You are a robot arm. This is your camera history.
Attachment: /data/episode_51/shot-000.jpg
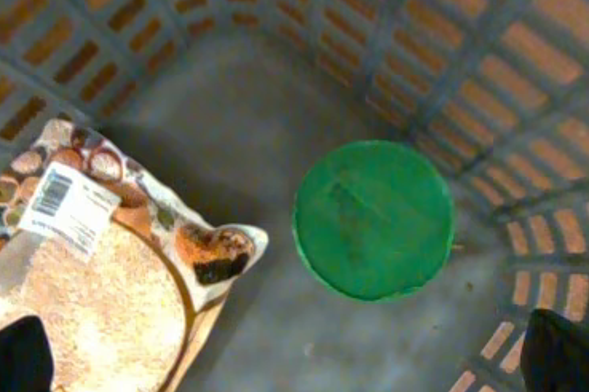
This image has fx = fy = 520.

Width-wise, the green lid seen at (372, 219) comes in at 0.065m.
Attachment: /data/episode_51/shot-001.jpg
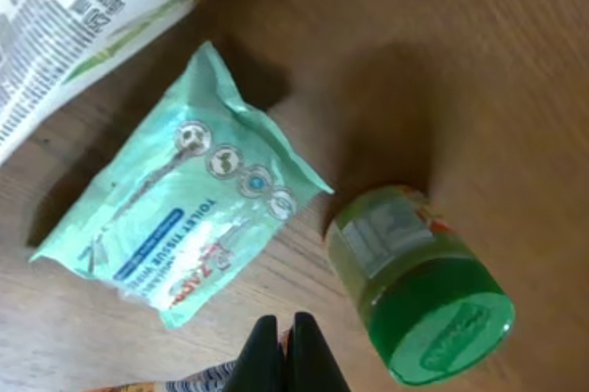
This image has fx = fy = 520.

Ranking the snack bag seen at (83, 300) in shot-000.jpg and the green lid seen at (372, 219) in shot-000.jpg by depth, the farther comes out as the snack bag.
